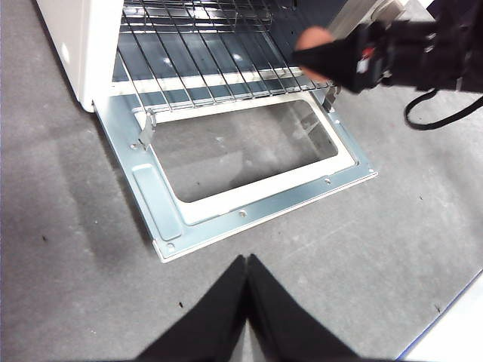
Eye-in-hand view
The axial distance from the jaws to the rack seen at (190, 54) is 0.361 meters.
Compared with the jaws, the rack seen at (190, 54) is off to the left.
